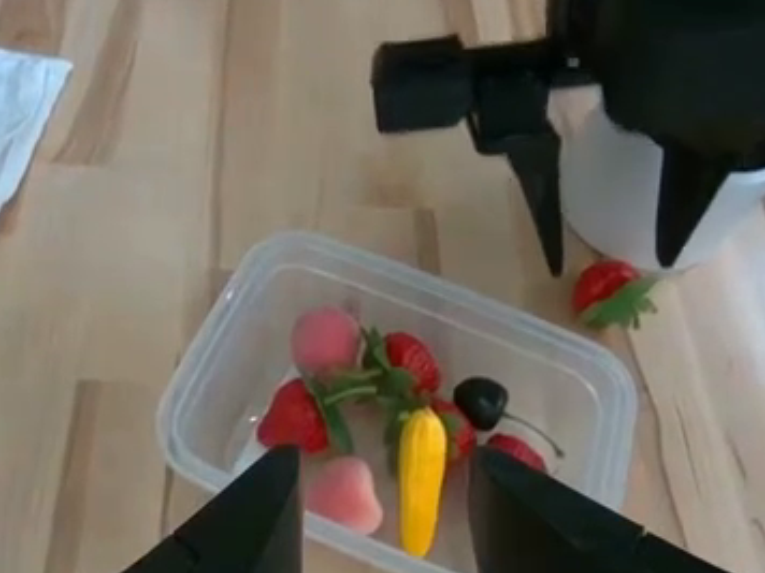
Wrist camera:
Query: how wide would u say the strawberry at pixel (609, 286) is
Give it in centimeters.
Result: 3.6 cm.
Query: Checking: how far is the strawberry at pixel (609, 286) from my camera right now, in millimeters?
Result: 350 mm.
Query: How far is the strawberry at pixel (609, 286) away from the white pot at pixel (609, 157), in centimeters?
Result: 6.9 cm.
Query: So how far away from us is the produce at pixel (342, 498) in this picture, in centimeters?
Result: 28.6 cm.
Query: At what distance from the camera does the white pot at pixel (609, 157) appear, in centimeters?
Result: 36.1 cm.
